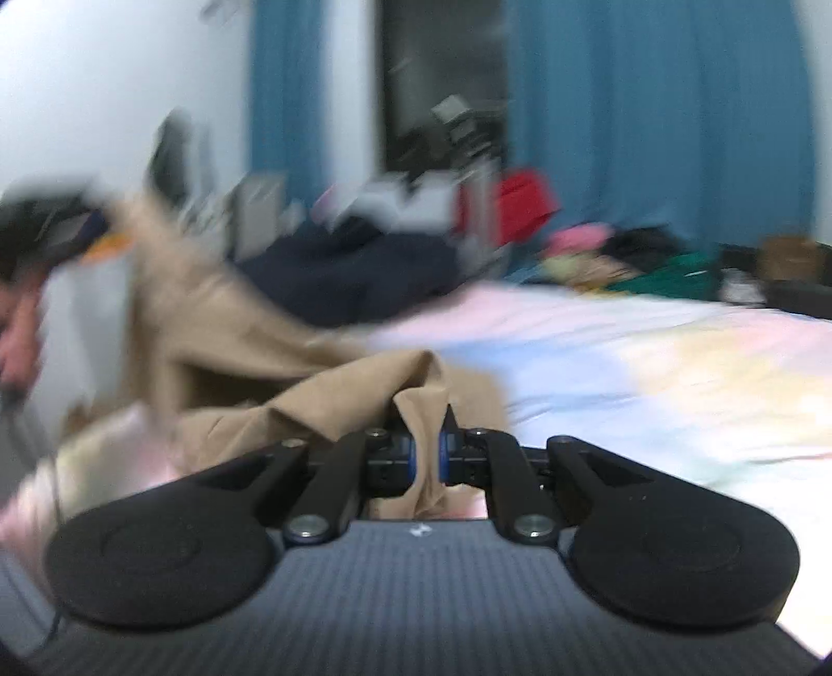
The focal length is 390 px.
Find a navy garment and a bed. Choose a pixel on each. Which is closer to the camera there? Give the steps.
Navy garment: at (354, 276), depth ≈ 61.9 cm
Bed: at (650, 364), depth ≈ 49.1 cm
Depths: 49.1 < 61.9
Answer: bed
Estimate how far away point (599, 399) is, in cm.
44.0
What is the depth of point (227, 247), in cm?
145.6
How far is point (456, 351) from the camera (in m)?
0.519
